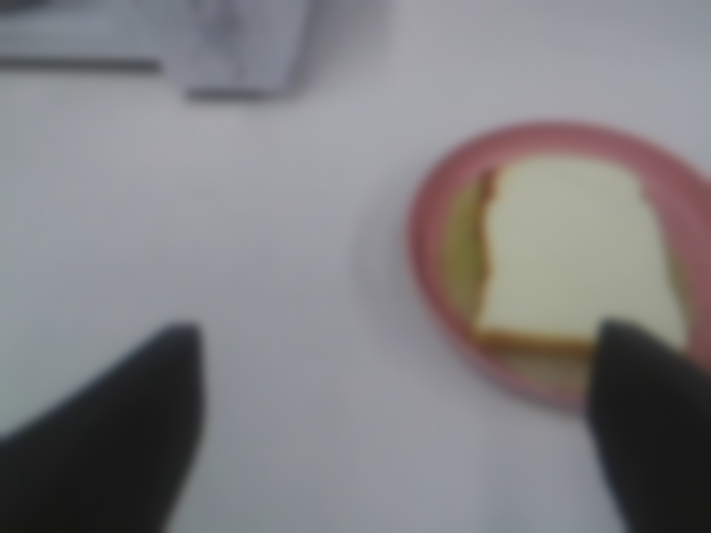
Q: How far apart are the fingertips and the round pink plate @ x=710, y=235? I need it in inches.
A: ~14.0 inches
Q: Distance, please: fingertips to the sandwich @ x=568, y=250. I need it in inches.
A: ~10.6 inches
